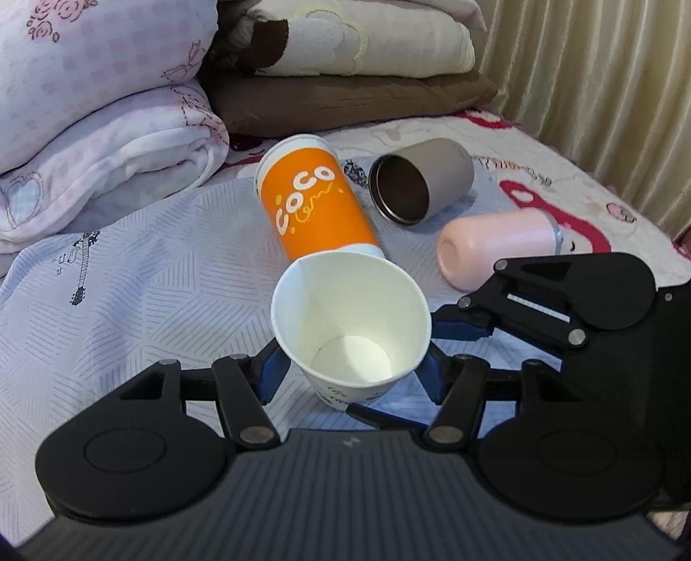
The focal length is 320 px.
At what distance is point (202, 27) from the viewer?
10.19 inches

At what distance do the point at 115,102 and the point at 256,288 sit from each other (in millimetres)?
283

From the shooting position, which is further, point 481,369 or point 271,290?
point 271,290

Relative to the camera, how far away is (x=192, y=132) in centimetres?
31.1

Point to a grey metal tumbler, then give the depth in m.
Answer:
(421, 185), 0.275 m

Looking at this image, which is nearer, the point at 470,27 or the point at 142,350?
the point at 142,350

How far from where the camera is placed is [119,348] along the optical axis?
186mm

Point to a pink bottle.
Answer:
[496, 246]

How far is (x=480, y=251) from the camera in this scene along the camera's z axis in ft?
0.74

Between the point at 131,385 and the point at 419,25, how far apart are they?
25.63 inches

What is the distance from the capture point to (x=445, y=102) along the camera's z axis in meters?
0.60

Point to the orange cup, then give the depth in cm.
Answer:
[315, 207], 21.7 cm

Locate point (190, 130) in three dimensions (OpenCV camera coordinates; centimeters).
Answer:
(-17.7, -15.4, 30.6)

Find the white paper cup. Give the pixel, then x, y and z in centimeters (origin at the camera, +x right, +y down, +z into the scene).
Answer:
(351, 319), at (0.1, 2.6, 15.7)

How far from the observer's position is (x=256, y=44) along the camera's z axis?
0.37 metres

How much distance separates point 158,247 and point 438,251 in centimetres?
25.0

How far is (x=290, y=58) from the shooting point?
0.40 m

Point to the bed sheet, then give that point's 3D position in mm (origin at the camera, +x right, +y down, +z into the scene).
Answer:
(129, 302), at (-178, 28, 216)

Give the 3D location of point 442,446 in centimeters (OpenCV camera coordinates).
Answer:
(1.9, 3.7, 5.7)

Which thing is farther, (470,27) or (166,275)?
(470,27)

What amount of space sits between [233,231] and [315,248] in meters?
0.12

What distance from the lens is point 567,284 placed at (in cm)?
11.6
